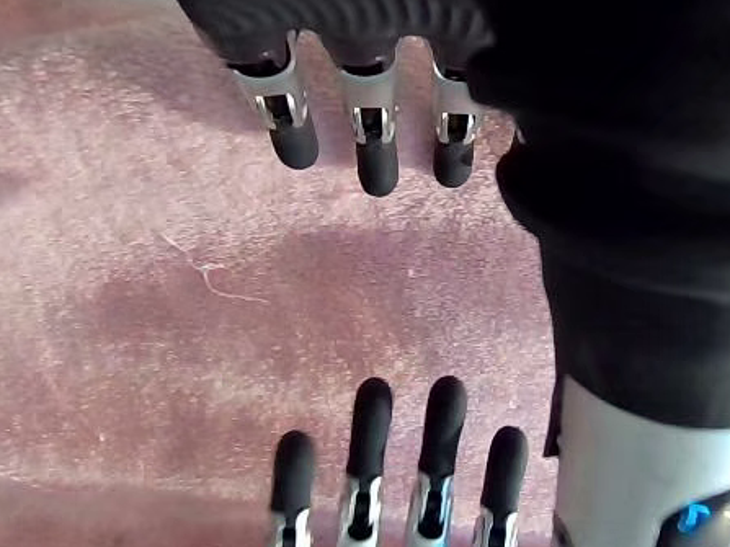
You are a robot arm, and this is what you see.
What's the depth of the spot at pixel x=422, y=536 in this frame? 17 centimeters.
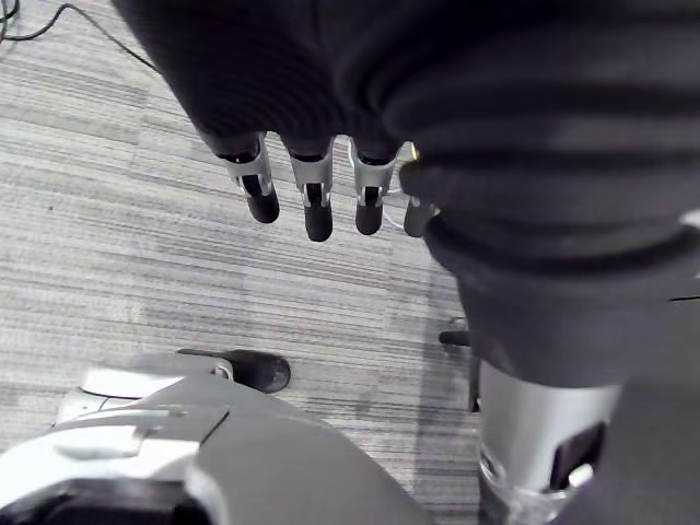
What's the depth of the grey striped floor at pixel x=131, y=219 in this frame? 54 centimeters.
